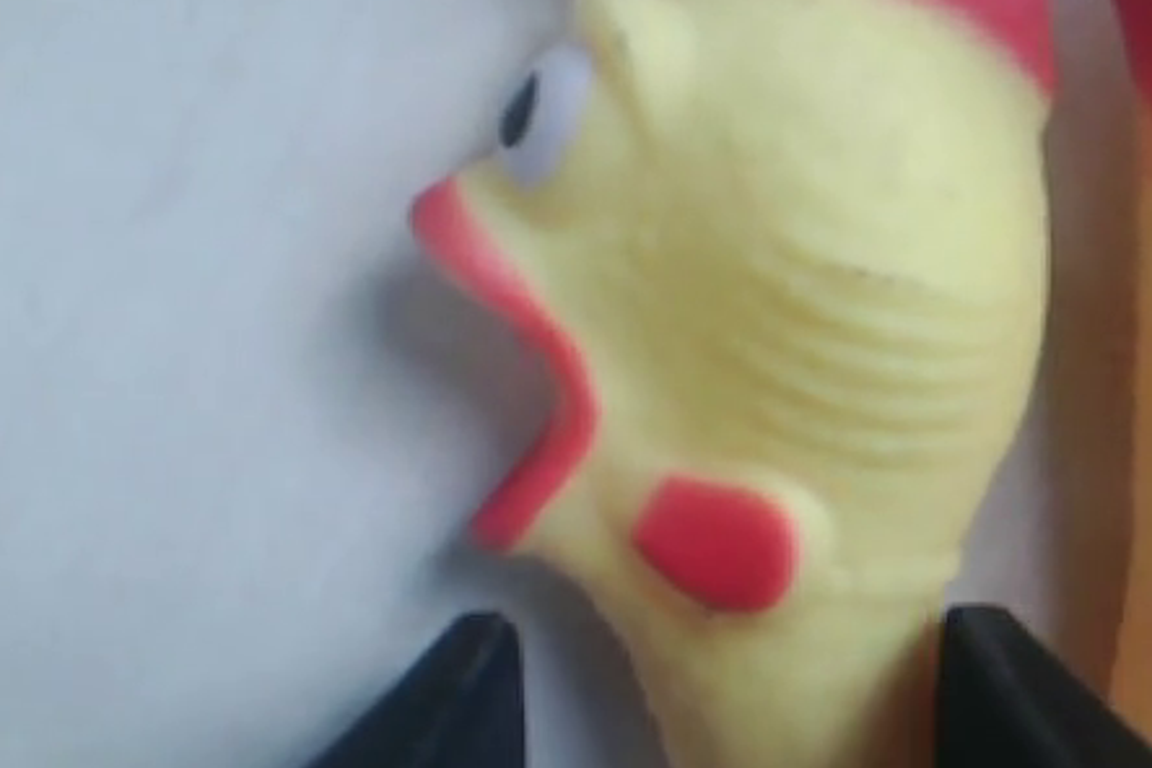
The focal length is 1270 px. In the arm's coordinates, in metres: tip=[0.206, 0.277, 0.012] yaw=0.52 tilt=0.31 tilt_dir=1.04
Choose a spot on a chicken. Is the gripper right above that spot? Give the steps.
Chicken: at (756, 206)
Spot straight below the gripper: (726, 698)
Gap right in the picture ≈ -0.002 m
Gap up in the picture ≈ 0.047 m
Picture right, in the arm's axes = (cos(yaw), sin(yaw)) = (cos(0.52), sin(0.52)) = (0.868, 0.497)
Picture up, in the arm's axes = (-sin(yaw), cos(yaw)) = (-0.497, 0.868)
Move = gap right × picture right + gap up × picture up = -0.002 × (0.868, 0.497) + 0.047 × (-0.497, 0.868) = (-0.025, 0.040) m
Target = tip + move = (0.206, 0.277) + (-0.025, 0.040) = (0.181, 0.317) m
Distance to move = √((-0.025)² + 0.040²) = 0.047 m
Lined up (within 0.02 m)? 0.047 ≥ 0.02, so no
